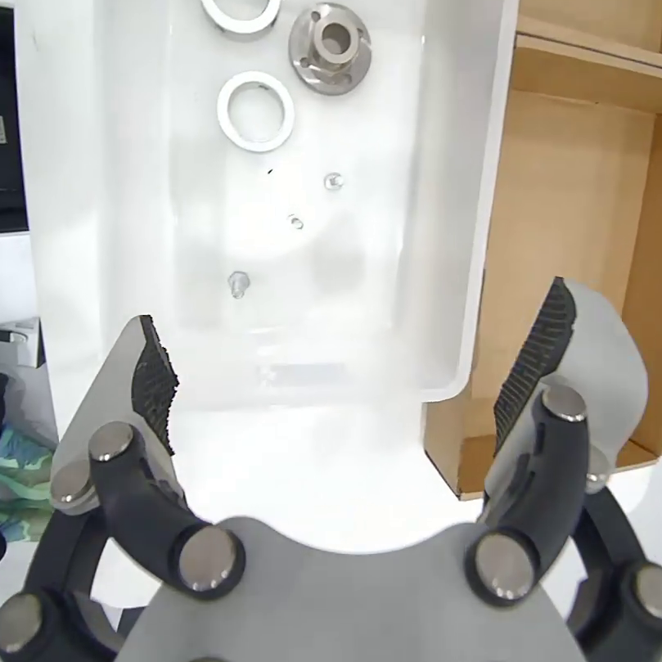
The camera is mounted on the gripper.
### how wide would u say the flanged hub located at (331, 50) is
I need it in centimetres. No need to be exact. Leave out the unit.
5

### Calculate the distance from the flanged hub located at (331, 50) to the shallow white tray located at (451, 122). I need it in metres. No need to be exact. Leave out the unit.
0.09

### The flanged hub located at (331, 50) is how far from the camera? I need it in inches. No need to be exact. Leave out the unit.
10

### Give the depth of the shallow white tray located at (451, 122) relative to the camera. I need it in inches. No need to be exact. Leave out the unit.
10

